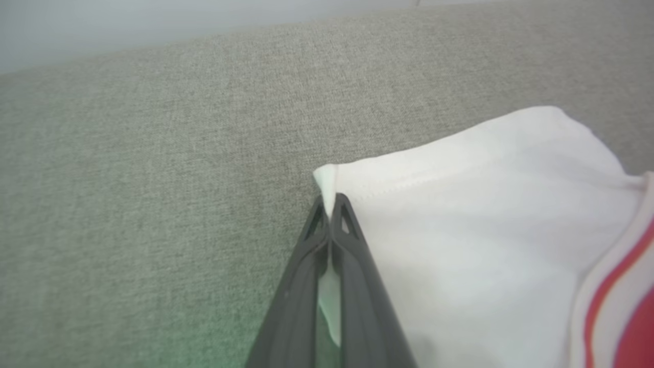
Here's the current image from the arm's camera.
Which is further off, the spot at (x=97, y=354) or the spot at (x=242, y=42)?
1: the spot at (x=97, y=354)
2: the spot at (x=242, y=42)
2
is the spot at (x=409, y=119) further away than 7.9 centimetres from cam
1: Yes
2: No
1
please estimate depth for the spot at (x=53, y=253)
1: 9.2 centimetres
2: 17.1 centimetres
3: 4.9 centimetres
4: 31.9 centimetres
1
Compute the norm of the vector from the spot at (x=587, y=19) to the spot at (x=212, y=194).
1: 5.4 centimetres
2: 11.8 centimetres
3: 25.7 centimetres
3
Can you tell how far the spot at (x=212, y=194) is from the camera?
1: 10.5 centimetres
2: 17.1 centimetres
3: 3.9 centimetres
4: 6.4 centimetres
1
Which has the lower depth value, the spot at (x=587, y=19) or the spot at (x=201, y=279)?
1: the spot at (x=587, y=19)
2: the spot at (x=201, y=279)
2
